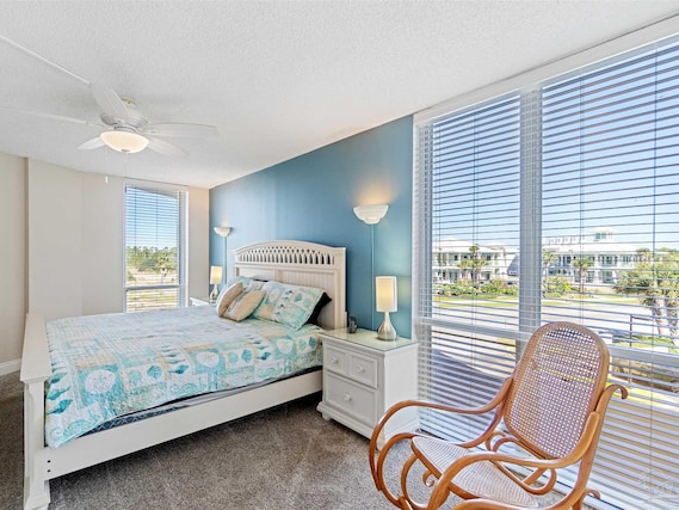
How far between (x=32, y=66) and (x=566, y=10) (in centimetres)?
291

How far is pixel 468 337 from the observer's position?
8.42 ft

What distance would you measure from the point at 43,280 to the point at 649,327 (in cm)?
560

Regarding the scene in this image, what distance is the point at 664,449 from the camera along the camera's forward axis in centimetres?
178

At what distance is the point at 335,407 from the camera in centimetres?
280

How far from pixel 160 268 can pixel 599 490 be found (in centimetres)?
548

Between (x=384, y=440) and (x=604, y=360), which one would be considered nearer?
(x=604, y=360)

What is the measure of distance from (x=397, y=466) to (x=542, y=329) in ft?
4.13

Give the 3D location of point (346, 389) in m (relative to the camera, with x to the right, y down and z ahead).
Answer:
(0.05, 1.06, 2.73)

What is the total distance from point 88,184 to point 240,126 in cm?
293

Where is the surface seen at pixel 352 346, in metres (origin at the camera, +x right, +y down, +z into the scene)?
(0.10, 0.71, 2.69)

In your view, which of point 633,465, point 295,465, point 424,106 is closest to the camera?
point 633,465

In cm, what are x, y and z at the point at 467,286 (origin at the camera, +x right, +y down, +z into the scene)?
(92, 23, 258)

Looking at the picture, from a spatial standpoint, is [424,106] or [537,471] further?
[424,106]

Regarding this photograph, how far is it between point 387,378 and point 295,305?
1136 mm

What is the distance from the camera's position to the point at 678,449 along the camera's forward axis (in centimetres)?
175

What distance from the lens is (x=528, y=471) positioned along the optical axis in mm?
2196

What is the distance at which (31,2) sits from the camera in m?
1.51

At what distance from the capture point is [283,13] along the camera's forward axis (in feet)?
5.35

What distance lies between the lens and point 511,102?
2.37m

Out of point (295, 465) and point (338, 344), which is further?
point (338, 344)

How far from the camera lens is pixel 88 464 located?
1.92 meters

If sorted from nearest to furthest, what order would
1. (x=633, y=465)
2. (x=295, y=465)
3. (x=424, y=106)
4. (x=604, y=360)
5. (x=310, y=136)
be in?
(x=604, y=360), (x=633, y=465), (x=295, y=465), (x=424, y=106), (x=310, y=136)
